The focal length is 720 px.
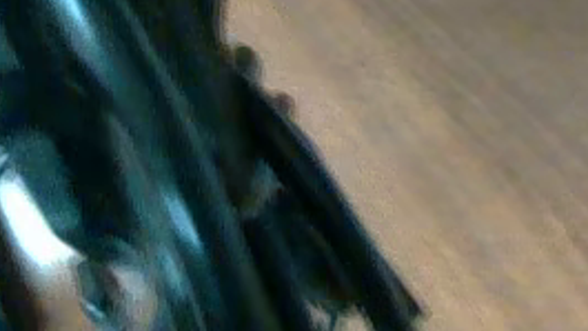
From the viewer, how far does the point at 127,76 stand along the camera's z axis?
7.1 cm

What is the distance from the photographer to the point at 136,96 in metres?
0.07

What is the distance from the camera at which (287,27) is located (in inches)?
21.18

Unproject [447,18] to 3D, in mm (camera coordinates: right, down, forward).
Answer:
(107, -103, 508)

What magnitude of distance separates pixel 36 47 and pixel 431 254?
38.9 centimetres

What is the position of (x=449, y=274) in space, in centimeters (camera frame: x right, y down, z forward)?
(9.3, 6.5, 43.4)

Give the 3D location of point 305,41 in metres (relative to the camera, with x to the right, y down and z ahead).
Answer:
(0.008, -0.091, 0.530)

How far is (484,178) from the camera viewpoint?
0.45 m

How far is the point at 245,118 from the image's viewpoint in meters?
0.09

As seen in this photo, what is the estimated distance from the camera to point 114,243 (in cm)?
8.2

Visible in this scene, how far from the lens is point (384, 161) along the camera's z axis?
0.47 meters

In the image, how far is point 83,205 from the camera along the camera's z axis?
0.08 meters

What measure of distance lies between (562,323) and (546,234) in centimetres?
5.3

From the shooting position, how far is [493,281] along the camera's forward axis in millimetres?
427

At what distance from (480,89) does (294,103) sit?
0.418 feet
